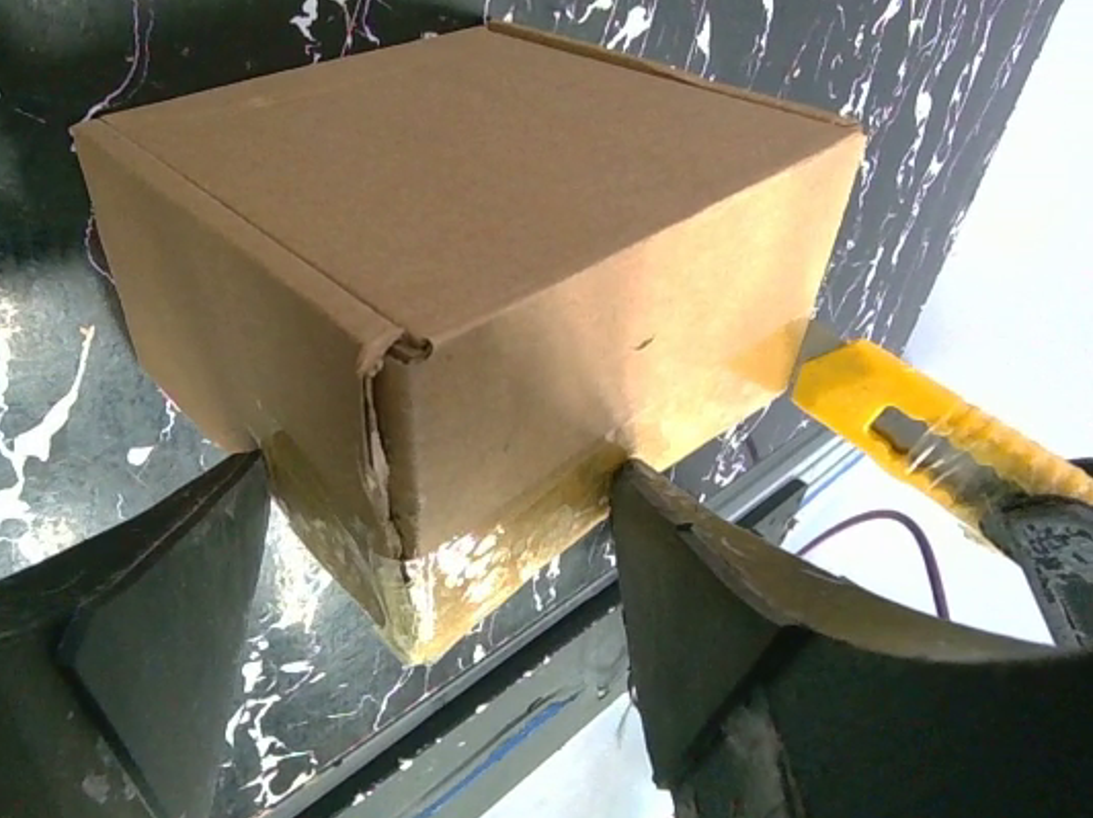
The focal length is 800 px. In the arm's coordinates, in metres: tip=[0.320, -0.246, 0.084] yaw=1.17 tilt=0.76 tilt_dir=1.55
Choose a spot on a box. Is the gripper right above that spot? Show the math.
Box: pixel (456, 273)
Going straight down, the gripper lands at: (433, 467)
Offset right in the image ≈ -0.011 m, after correcting for the viewing angle (in raw pixels, the point is right of the landing spot)
Offset up in the image ≈ 0.052 m
Image right, in the arm's axes = (cos(yaw), sin(yaw)) = (cos(1.17), sin(1.17)) = (0.390, 0.921)
Image up, in the arm's axes = (-sin(yaw), cos(yaw)) = (-0.921, 0.390)
Move = offset right × image right + offset up × image up = -0.011 × (0.390, 0.921) + 0.052 × (-0.921, 0.390) = (-0.052, 0.010) m
Target = tip + move = (0.320, -0.246) + (-0.052, 0.010) = (0.268, -0.236) m
Length of the move = √((-0.052)² + 0.010²) = 0.053 m
Lined up (within 0.02 m)? 0.053 ≥ 0.02, so no
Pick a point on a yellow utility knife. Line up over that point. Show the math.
Yellow utility knife: pixel (944, 447)
Going straight down, the gripper lands at: (433, 467)
Offset right in the image ≈ 0.082 m
Offset up in the image ≈ -0.001 m
Image right, in the arm's axes = (cos(yaw), sin(yaw)) = (cos(1.17), sin(1.17)) = (0.390, 0.921)
Image up, in the arm's axes = (-sin(yaw), cos(yaw)) = (-0.921, 0.390)
Move = offset right × image right + offset up × image up = 0.082 × (0.390, 0.921) + (-0.001) × (-0.921, 0.390) = (0.033, 0.075) m
Target = tip + move = (0.320, -0.246) + (0.033, 0.075) = (0.353, -0.171) m
Length of the move = √(0.033² + 0.075²) = 0.082 m
Lined up before the move (within 0.02 m)? 0.082 ≥ 0.02, so no
